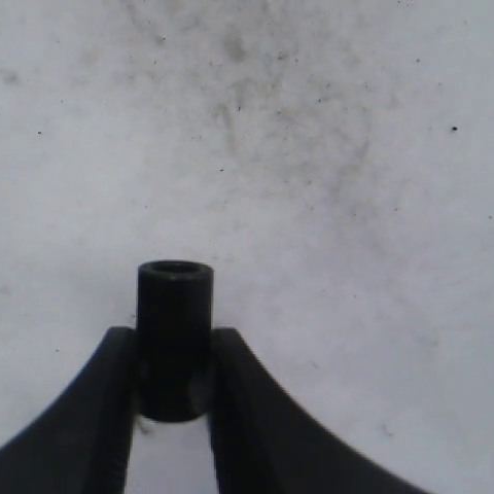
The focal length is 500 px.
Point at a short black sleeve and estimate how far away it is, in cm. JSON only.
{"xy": [175, 310], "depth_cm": 11.1}
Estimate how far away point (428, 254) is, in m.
0.329
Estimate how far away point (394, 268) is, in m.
0.325
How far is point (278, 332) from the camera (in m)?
0.313
